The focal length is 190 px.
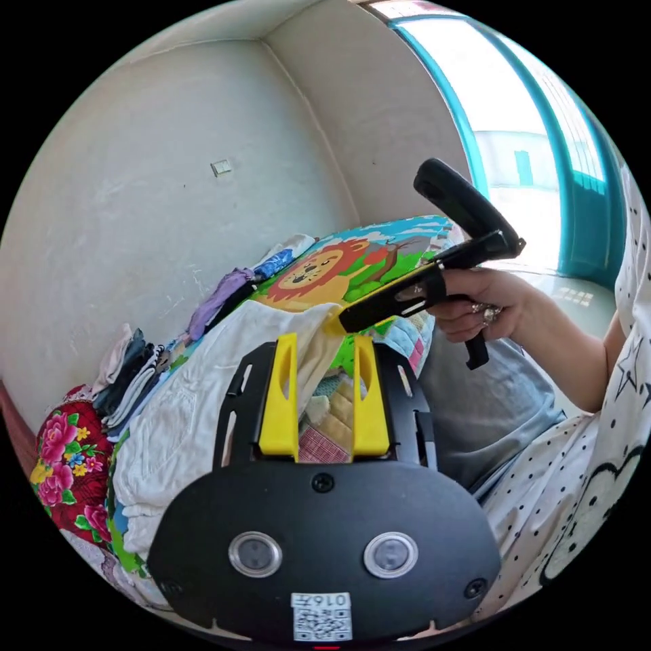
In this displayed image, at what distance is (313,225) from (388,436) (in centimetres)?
189.2

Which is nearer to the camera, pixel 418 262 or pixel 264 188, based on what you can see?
pixel 418 262

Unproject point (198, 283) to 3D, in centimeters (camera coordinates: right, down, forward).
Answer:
(-88.0, -32.9, 109.3)

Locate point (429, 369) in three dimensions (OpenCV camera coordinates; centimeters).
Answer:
(27.0, 9.9, 46.2)

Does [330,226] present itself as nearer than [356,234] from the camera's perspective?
No

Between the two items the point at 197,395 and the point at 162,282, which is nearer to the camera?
the point at 197,395

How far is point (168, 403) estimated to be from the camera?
15.85 inches

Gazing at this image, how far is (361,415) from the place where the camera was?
0.235 ft

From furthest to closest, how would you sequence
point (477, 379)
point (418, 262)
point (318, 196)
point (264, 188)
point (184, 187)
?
point (318, 196)
point (264, 188)
point (184, 187)
point (418, 262)
point (477, 379)

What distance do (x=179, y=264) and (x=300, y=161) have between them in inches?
54.74

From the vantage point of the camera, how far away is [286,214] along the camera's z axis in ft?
4.647

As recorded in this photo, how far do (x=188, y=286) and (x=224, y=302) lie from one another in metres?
0.475

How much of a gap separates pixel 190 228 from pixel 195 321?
2.185 feet

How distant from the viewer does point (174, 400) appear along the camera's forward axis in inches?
15.93

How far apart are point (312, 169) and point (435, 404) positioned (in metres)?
2.077

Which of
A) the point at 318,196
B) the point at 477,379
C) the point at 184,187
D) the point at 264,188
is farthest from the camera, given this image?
the point at 318,196

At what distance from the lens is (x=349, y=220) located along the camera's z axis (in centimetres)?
193.5

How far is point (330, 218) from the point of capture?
1750 millimetres

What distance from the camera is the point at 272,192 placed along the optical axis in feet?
4.177

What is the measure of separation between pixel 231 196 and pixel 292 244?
62.5cm

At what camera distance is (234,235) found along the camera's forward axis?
117.9 centimetres

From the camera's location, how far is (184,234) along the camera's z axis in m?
0.941

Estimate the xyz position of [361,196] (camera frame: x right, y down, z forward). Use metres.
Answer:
(0.362, -1.476, 1.750)
